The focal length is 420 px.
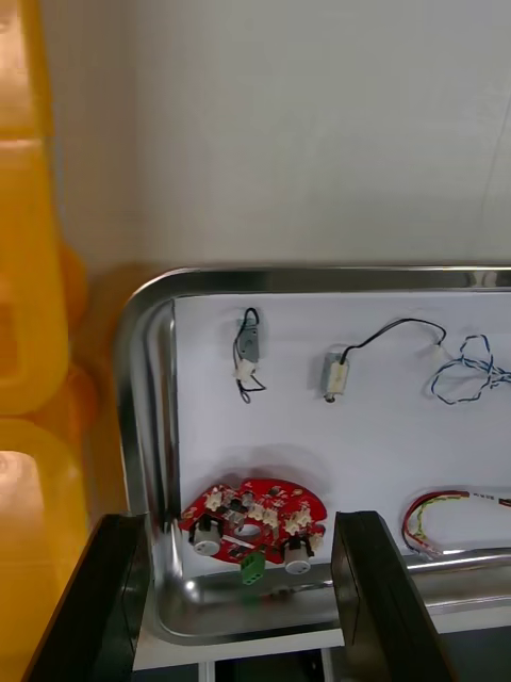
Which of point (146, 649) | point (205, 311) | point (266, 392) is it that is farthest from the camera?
point (146, 649)

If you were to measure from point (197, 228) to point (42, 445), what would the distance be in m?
0.115

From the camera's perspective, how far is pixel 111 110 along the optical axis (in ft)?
0.575

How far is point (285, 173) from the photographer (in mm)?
194

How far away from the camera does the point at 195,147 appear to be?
0.185m

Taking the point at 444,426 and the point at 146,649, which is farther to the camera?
the point at 146,649

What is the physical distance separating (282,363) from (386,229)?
8.8cm

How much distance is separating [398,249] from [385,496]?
0.557 ft

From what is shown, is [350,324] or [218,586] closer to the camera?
[350,324]

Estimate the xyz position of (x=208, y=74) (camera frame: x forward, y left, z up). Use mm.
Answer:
(174, 16, 108)

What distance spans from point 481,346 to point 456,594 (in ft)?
0.631

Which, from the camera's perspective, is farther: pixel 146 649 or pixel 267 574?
pixel 146 649

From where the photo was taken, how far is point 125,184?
0.615ft

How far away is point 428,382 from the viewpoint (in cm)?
25.0

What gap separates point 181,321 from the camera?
214 mm

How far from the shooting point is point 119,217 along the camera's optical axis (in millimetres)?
193

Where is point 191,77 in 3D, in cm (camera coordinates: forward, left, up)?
(17.4, 2.3, 10.6)

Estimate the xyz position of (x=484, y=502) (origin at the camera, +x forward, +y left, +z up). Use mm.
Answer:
(301, -174, -125)

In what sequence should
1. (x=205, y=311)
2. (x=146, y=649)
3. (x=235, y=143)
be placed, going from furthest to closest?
(x=146, y=649)
(x=205, y=311)
(x=235, y=143)

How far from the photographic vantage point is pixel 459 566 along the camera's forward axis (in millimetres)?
316

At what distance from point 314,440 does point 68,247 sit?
0.573 feet

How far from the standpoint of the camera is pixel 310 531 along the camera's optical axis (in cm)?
27.0

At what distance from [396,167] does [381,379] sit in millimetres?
116
